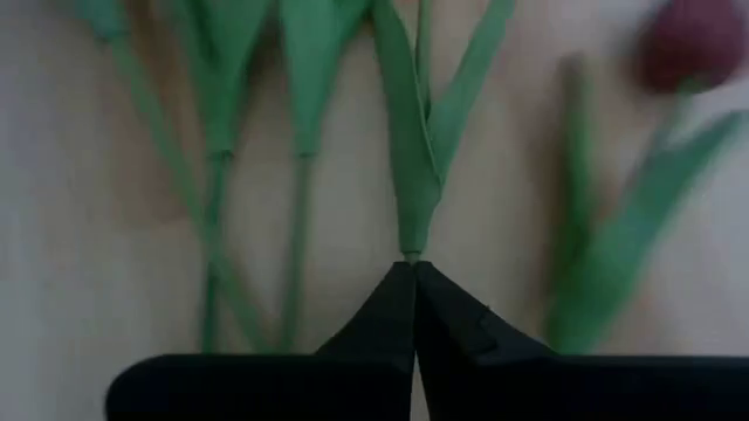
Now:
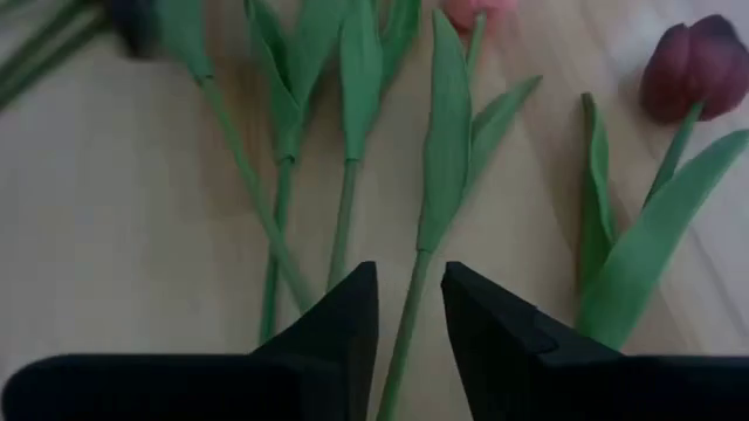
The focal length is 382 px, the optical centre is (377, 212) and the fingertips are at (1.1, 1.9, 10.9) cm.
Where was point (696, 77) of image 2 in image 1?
[693, 44]
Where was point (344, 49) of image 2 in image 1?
[285, 10]
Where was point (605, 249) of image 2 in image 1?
[579, 242]
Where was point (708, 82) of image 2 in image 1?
[706, 50]
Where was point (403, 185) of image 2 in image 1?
[364, 177]
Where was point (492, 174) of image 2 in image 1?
[463, 157]
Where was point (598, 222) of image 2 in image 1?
[572, 212]
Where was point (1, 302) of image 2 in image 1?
out of view
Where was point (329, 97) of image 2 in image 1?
[273, 63]
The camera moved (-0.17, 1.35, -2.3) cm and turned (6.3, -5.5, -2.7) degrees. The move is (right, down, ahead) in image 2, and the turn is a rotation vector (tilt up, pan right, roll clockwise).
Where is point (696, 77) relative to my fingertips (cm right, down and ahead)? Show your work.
Match in image 1: (693, 44)
Lens distortion: small
Without the rotation = (693, 44) rotated by (-6.3, 5.5, 2.7) degrees = (752, 96)
Parallax in x = 752 − 696 = 56 px
Pixels from centre = 752 − 377 = 375 px
Depth = (focal length × move right − pixels from centre × move ahead) / parallax = (382 × (-0.17) − 375 × (-2.3)) / 56 = (-64.94 − (-862.5)) / 56 = 797.56 / 56 = 14.2 cm
Right of the camera ≈ 12.0 cm
Down from the camera ≈ -5.1 cm
From the fingertips = (right, down, depth) − fingertips = (12.0, -5.1, 14.2) − (1.1, 1.9, 10.9) = (10.9, -7.0, 3.3) cm
Between the fingers? no
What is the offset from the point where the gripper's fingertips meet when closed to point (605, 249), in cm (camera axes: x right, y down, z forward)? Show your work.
Match in image 1: (579, 242)
Lens distortion: small
Without the rotation = (579, 242) rotated by (-6.3, 5.5, 2.7) degrees = (630, 299)
Parallax in y = 299 − 249 = 50 px
Pixels from centre = 299 − 212 = 87 px
Depth = (focal length × move down − pixels from centre × move ahead) / parallax = (382 × 1.35 − 87 × (-2.3)) / 50 = (515.7 − (-200.1)) / 50 = 715.8 / 50 = 14.3 cm
Right of the camera = (x − centre x) × depth / focal length = (605 − 377) × 14.3 / 382 = 8.5 cm
Down from the camera = (y − centre y) × depth / focal length = (249 − 212) × 14.3 / 382 = 1.4 cm
From the fingertips = (right, down, depth) − fingertips = (8.5, 1.4, 14.3) − (1.1, 1.9, 10.9) = (7.4, -0.5, 3.4) cm
Between the fingers? no
